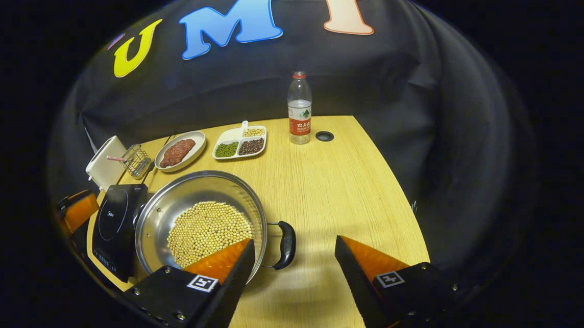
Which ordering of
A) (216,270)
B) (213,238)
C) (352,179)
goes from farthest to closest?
(352,179) → (213,238) → (216,270)

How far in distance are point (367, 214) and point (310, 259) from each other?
0.479 feet

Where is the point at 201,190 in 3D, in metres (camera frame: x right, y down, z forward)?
(-0.191, 0.061, 0.306)

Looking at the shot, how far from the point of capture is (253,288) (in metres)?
0.186

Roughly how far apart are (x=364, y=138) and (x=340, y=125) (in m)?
0.105

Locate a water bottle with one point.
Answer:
(299, 108)

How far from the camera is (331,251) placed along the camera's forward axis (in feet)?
0.756

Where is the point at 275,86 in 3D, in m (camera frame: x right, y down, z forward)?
(-0.051, -0.287, 0.479)

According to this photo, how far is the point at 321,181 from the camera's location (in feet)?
1.167

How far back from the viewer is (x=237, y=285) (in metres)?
0.075

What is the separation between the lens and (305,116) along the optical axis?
0.398m

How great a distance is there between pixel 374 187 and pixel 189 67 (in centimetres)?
67.2

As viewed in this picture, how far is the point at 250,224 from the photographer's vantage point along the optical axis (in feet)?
0.854

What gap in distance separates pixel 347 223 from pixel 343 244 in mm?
167

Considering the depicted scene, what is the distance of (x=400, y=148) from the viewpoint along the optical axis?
1.902 ft

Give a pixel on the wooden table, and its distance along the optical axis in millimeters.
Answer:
[351,190], 329 millimeters

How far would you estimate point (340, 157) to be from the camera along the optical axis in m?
0.411

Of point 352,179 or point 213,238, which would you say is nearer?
point 213,238

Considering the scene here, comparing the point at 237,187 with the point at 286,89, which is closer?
the point at 237,187
